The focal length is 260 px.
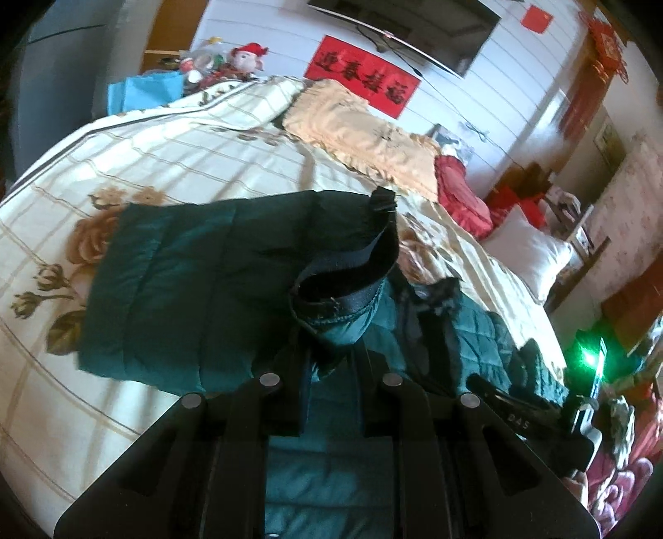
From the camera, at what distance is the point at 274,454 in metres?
0.152

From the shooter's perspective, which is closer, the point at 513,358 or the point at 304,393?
the point at 304,393

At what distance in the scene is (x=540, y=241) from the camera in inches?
31.77

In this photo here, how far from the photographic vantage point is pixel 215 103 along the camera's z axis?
62.6 cm

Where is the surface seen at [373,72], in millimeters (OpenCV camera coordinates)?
(203, -903, 888)

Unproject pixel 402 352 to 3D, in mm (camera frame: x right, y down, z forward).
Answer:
(85, 92, 275)

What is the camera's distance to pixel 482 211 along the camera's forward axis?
0.947 meters

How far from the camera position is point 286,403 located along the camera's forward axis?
2.64 inches

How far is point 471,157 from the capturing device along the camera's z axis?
1.071 m

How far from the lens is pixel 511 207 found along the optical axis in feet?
3.333

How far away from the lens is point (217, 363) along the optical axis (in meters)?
0.110

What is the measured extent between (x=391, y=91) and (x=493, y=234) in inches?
31.55

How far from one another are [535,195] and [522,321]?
0.910 m

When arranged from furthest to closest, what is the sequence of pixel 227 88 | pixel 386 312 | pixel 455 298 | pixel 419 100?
pixel 419 100, pixel 227 88, pixel 455 298, pixel 386 312

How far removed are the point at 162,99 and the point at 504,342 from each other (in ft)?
3.753

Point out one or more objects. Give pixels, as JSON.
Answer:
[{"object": "sleeve", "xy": [199, 290]}]

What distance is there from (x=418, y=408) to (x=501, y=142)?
1.443 metres

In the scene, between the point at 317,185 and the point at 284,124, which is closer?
the point at 317,185
